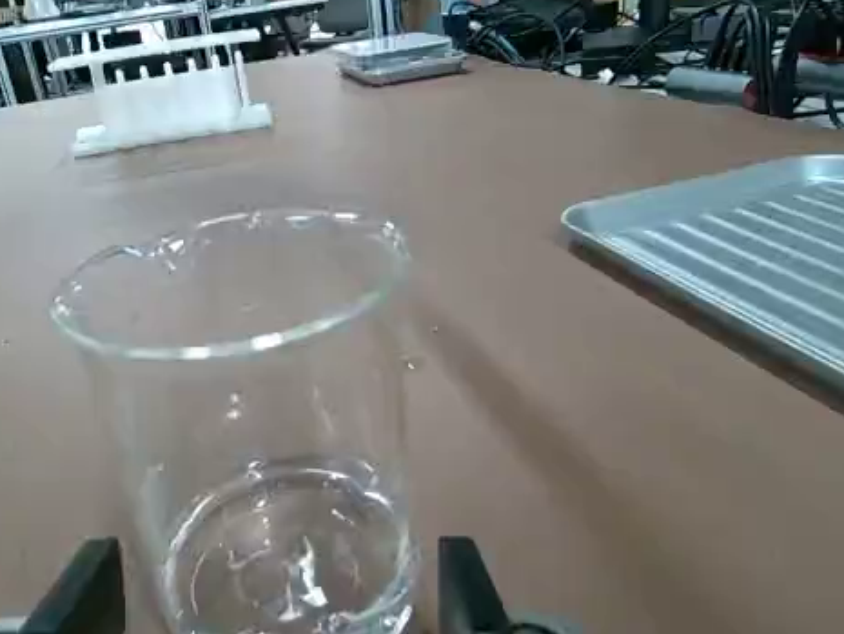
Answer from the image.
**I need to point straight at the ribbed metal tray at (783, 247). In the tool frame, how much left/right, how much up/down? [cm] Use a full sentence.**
To center the ribbed metal tray at (783, 247) on the tool axis, the gripper moves 23 centimetres right and 6 centimetres up.

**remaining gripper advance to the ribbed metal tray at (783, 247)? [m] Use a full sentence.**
The forward offset of the ribbed metal tray at (783, 247) from the gripper's fingertips along the approach axis is 0.19 metres.

